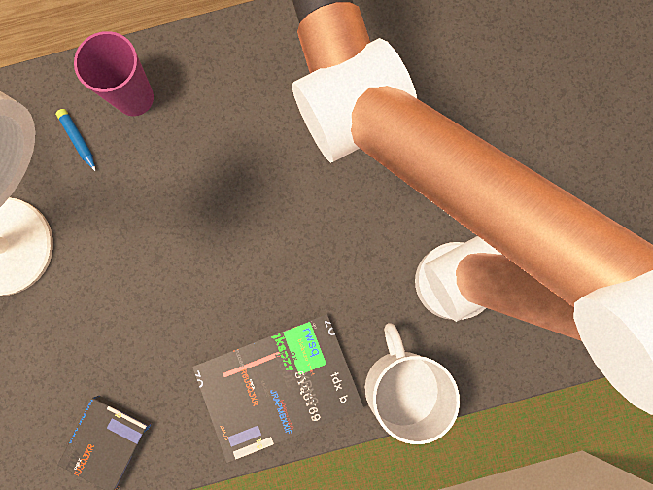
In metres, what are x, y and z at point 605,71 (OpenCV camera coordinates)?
(0.352, -0.219, 0.790)

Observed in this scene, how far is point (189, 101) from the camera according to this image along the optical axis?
0.776 metres

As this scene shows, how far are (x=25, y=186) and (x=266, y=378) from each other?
38.8 cm

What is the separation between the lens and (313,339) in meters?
0.725

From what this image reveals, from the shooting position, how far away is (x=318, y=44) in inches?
18.34

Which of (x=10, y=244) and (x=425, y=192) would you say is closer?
(x=425, y=192)

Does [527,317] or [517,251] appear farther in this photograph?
[527,317]

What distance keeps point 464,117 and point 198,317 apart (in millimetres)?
415

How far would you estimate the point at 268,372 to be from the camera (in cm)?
71.9

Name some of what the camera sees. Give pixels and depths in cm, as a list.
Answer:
- cup [110,69]: 73.3 cm
- box [104,443]: 69.7 cm
- book [277,388]: 71.7 cm
- marker [76,137]: 75.4 cm

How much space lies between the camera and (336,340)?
72.5 centimetres

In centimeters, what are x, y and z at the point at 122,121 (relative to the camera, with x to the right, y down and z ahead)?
(-25.9, -15.8, 77.1)

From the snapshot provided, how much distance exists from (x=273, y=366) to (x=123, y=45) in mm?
407

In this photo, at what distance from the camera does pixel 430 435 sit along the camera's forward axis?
645 millimetres

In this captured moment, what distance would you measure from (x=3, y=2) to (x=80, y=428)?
58.7 cm

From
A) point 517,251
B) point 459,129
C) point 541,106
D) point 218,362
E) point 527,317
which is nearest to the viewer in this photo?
point 517,251

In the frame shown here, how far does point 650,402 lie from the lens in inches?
12.61

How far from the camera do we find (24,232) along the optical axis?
73.7cm
